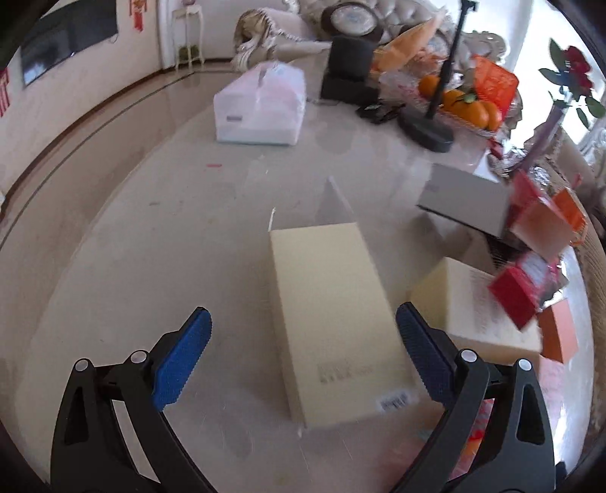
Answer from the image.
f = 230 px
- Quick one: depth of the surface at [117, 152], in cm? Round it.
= 112
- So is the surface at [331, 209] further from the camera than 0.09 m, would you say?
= Yes.
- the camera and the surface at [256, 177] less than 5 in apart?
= No.
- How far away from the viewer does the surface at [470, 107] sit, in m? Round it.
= 0.28
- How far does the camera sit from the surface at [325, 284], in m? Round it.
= 0.10
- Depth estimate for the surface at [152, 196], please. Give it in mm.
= 177
